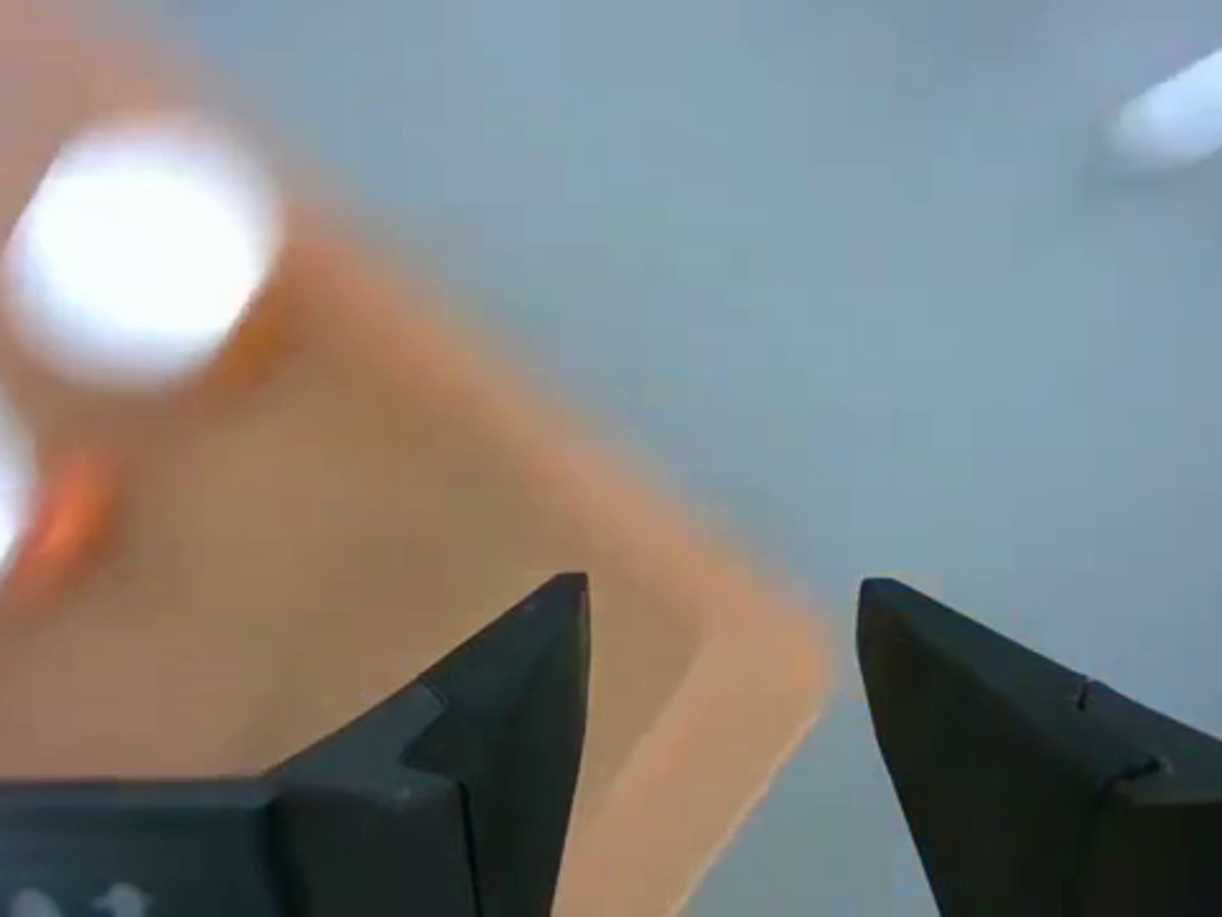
If I'm looking through this camera, how far away is the white cap at <141, 255>?
Answer:
17.3 centimeters
How long would the white cap at <141, 255> be if I held it up to a ruler?
Answer:
8.2 centimeters
